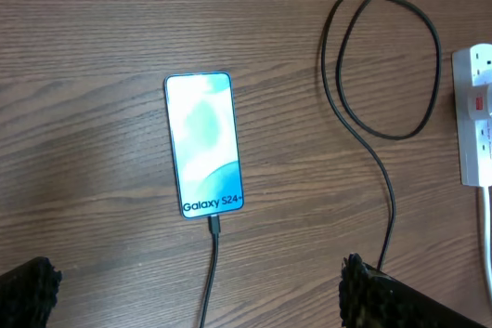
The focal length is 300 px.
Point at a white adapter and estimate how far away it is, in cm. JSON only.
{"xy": [474, 59], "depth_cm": 42.2}
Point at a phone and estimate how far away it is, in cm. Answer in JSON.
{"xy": [200, 102], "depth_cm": 33.2}
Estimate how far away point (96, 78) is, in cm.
30.9
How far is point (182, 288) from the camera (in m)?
0.348
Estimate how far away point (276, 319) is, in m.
0.386
